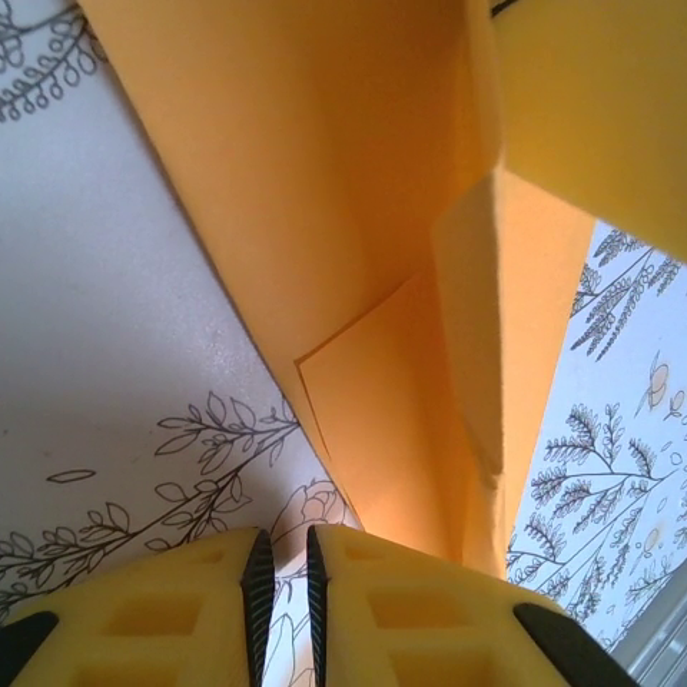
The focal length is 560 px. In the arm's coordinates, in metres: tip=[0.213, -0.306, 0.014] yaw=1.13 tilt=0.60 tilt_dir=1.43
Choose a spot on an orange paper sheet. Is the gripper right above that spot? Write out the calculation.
Orange paper sheet: pixel (324, 132)
Spot straight below the gripper: (279, 543)
Offset right in the image ≈ 0.009 m
Offset up in the image ≈ 0.066 m
Image right, in the arm's axes = (cos(yaw), sin(yaw)) = (cos(1.13), sin(1.13)) = (0.427, 0.904)
Image up, in the arm's axes = (-sin(yaw), cos(yaw)) = (-0.904, 0.427)
Move = offset right × image right + offset up × image up = 0.009 × (0.427, 0.904) + 0.066 × (-0.904, 0.427) = (-0.056, 0.036) m
Goal = tip + move = (0.213, -0.306) + (-0.056, 0.036) = (0.157, -0.270) m
Distance to move = √((-0.056)² + 0.036²) = 0.067 m
Lined up (within 0.02 m)? 0.067 ≥ 0.02, so no
